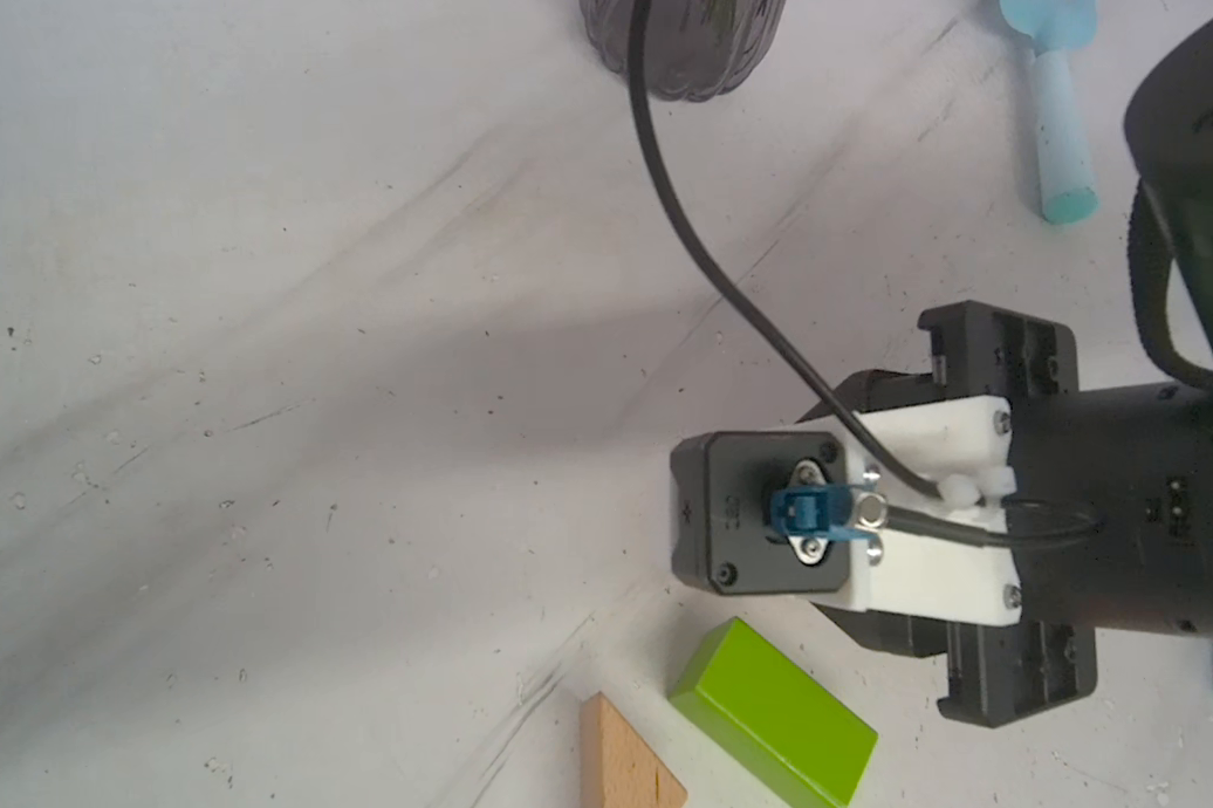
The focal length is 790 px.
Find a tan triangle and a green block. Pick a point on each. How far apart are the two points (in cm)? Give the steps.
Tan triangle: at (629, 792), depth ≈ 24.3 cm
Green block: at (746, 693), depth ≈ 26.3 cm
Difference across the image ≈ 4.6 cm
Depth difference = 26.3 - 24.3 = 2.0 cm
Distance = √(difference across the image² + depth difference²) = √(4.6² + 2.0²) = 5.0 cm
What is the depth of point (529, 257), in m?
0.348
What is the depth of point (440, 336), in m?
0.323
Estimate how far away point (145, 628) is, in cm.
25.7
